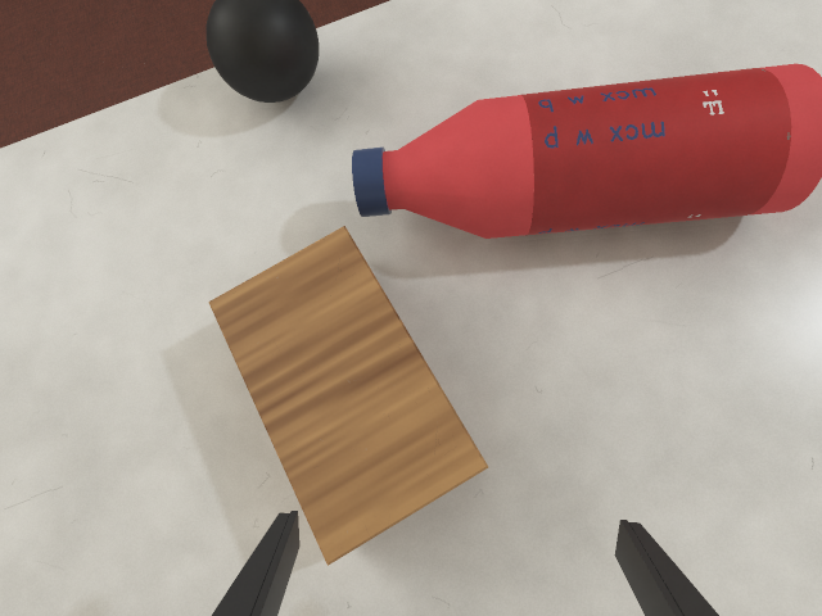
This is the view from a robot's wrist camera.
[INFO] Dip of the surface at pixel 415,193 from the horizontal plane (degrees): 59
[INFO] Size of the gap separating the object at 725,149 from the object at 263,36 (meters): 0.06
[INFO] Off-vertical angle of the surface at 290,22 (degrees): 39
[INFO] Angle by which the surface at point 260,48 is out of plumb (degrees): 39
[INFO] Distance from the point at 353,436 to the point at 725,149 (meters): 0.18
